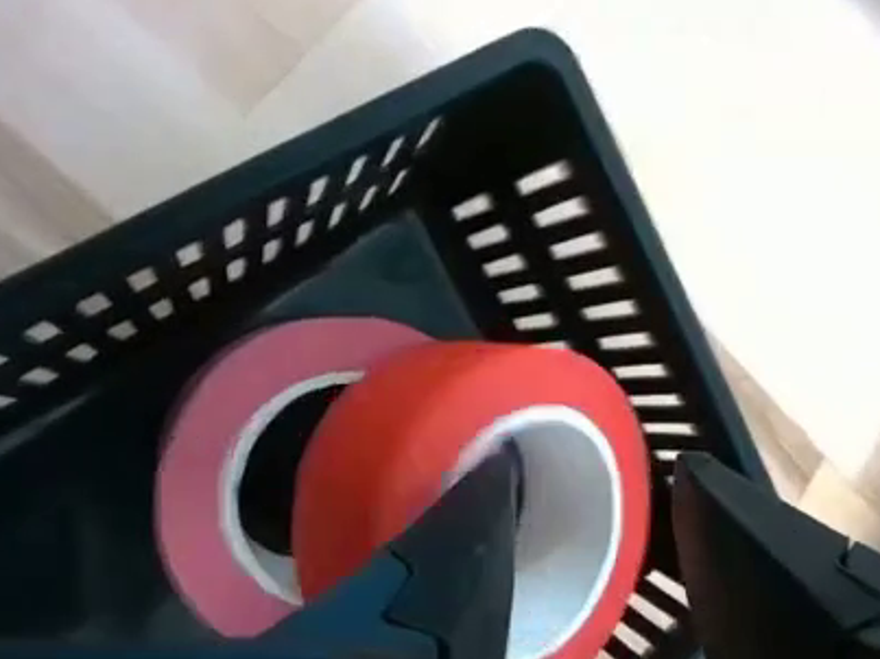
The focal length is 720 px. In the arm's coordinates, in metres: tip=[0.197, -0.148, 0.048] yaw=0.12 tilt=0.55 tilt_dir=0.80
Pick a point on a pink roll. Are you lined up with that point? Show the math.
Pink roll: at (230, 496)
Going straight down, the gripper lands at: (571, 481)
Error right in the picture: about -0.053 m
Error up in the picture: about -0.002 m
Picture right, in the arm's axes = (cos(yaw), sin(yaw)) = (cos(0.12), sin(0.12)) = (0.993, 0.120)
Picture up, in the arm's axes = (-sin(yaw), cos(yaw)) = (-0.120, 0.993)
Move = error right * picture right + error up * picture up = -0.053 * (0.993, 0.120) + (-0.002) * (-0.120, 0.993) = (-0.052, -0.008) m
Target = tip + move = (0.197, -0.148) + (-0.052, -0.008) = (0.145, -0.156) m
Length of the move = sqrt((-0.052)^2 + (-0.008)^2) = 0.053 m
Lined up (within 0.02 m)? 0.053 >= 0.02, so no
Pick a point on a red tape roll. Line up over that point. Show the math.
Red tape roll: at (505, 420)
Going straight down, the gripper lands at: (571, 481)
Error right in the picture: about -0.014 m
Error up in the picture: about 0.011 m
Picture right, in the arm's axes = (cos(yaw), sin(yaw)) = (cos(0.12), sin(0.12)) = (0.993, 0.120)
Picture up, in the arm's axes = (-sin(yaw), cos(yaw)) = (-0.120, 0.993)
Move = error right * picture right + error up * picture up = -0.014 * (0.993, 0.120) + 0.011 * (-0.120, 0.993) = (-0.015, 0.009) m
Target = tip + move = (0.197, -0.148) + (-0.015, 0.009) = (0.182, -0.139) m
Length of the move = sqrt((-0.015)^2 + 0.009^2) = 0.017 m
Lined up to begin with (within 0.02 m)? 0.017 < 0.02, so yes
